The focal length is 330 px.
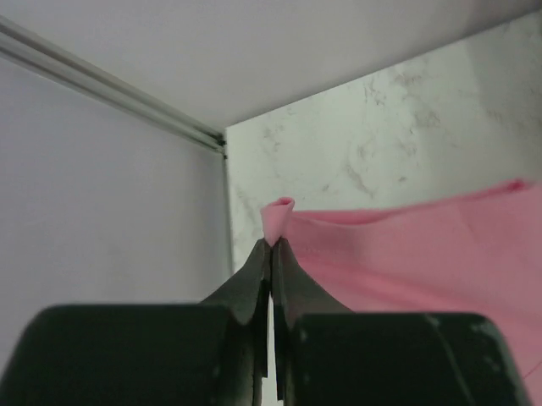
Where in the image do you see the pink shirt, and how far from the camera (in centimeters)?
(423, 245), 38.5 centimeters

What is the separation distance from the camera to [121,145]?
471mm

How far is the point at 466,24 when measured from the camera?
0.414 meters

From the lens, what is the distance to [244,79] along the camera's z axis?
491mm

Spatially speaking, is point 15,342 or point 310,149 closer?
point 15,342

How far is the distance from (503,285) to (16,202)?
20.33 inches

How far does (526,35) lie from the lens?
0.403 m

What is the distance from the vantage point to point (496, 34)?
0.420 metres

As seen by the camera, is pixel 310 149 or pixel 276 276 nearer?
pixel 276 276

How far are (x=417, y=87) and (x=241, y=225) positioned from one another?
339 mm

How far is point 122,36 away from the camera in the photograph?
0.391 metres

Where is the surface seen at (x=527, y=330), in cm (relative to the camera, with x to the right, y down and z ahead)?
(25.4, 12.7, 33.1)

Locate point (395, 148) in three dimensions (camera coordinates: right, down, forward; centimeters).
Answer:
(16.5, -7.8, 45.8)

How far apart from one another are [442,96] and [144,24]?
38.3 centimetres

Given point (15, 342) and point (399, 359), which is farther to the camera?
point (15, 342)

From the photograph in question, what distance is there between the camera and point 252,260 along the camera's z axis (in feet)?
0.367

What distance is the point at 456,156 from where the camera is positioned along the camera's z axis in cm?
41.9

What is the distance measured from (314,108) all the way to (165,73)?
0.753 feet

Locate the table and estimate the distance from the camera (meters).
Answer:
(373, 144), 0.475 meters
